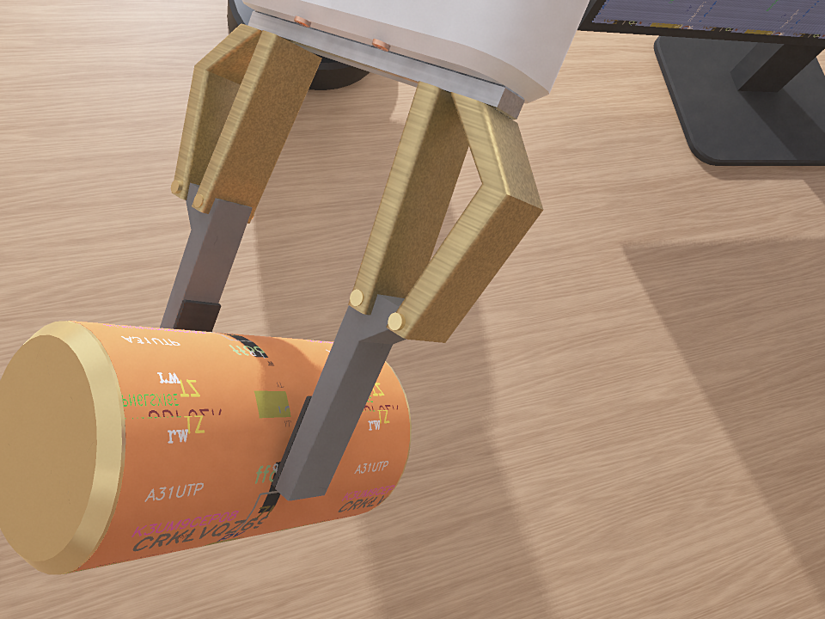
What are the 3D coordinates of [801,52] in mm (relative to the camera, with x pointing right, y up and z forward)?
(399, 263, 747)

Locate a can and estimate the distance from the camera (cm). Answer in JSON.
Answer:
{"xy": [171, 442], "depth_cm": 18.4}

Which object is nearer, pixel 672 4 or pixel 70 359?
pixel 70 359

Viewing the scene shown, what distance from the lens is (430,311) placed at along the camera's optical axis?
18.4 cm

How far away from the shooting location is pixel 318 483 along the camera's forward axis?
0.703 ft

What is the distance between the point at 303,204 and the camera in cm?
60.5

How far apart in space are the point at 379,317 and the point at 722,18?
60.9 centimetres

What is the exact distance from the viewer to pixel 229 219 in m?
0.247

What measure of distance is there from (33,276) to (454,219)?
0.335m

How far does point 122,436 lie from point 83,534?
1.01 inches

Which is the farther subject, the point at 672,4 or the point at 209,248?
the point at 672,4

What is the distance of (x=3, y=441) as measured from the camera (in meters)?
0.201

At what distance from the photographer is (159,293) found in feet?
1.782

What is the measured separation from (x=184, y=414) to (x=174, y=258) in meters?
0.394

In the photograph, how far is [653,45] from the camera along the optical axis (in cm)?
79.9

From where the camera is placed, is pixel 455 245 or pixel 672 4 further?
pixel 672 4

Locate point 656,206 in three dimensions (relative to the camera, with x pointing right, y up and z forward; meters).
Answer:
(0.237, 0.100, 0.708)

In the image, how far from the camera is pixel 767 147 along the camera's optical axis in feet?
2.522
